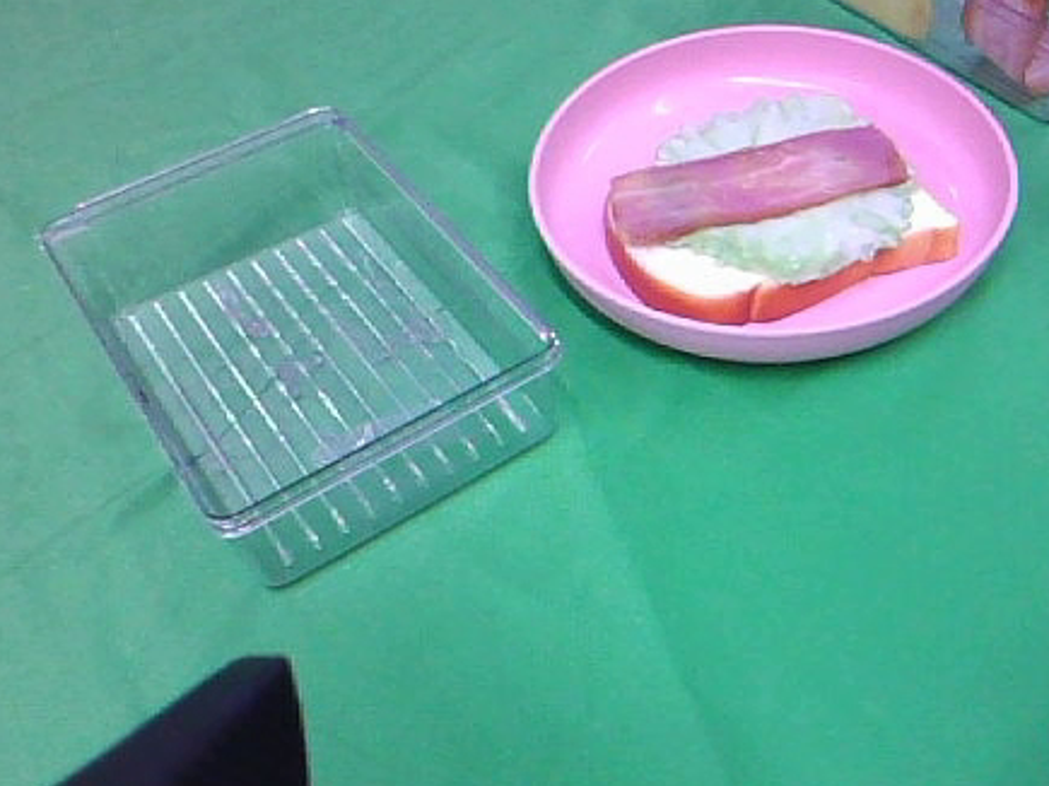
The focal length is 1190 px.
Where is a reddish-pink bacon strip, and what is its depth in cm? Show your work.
Location: (751, 184)
Opposite edges: (610, 215), (895, 150)
Size in the image = √((895 − 610)² + (215 − 150)²) = 292 px
Actual size ≈ 12.7 cm
Distance from the camera = focal length × actual size ÷ size in the image = 1190 × 12.7 ÷ 292 = 51.8 cm
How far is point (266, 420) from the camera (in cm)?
47.3
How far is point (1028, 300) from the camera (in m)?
0.503
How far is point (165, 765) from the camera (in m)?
0.093
